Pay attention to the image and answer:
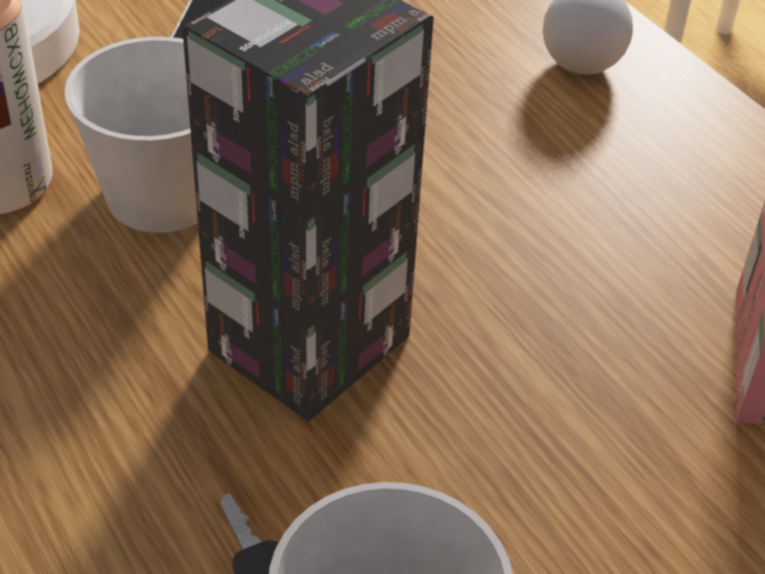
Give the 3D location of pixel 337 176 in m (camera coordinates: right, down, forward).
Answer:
(-0.019, -0.046, 0.557)

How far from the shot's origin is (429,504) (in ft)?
1.719

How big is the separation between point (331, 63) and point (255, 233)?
9.6cm

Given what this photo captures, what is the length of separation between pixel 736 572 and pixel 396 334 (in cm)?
19.9

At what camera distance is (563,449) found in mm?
644

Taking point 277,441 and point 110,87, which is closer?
point 277,441

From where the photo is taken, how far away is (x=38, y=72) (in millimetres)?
821

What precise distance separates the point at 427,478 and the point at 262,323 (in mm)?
106

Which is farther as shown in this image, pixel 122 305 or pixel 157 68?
pixel 157 68

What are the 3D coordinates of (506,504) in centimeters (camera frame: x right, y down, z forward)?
(5.7, 10.0, 62.0)

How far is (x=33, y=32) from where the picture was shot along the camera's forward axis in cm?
81.0

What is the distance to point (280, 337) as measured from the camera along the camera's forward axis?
623 mm

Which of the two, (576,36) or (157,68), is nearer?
(157,68)

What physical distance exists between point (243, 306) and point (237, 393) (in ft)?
0.175

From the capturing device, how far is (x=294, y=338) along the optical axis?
2.017 ft

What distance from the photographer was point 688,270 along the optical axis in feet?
2.410

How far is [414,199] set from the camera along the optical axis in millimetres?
621
